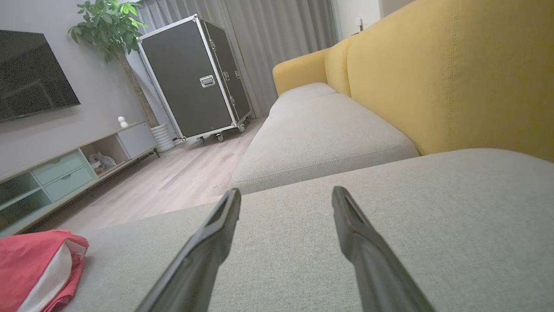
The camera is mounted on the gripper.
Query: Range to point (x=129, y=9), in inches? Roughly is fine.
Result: 114 inches
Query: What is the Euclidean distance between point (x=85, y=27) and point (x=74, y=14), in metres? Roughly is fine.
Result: 0.29 metres
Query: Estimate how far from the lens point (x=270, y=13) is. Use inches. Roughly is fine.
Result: 130 inches
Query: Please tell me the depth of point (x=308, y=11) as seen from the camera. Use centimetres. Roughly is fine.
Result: 325 centimetres
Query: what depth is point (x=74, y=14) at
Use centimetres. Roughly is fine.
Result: 268 centimetres
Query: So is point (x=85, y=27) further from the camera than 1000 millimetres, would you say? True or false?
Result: True
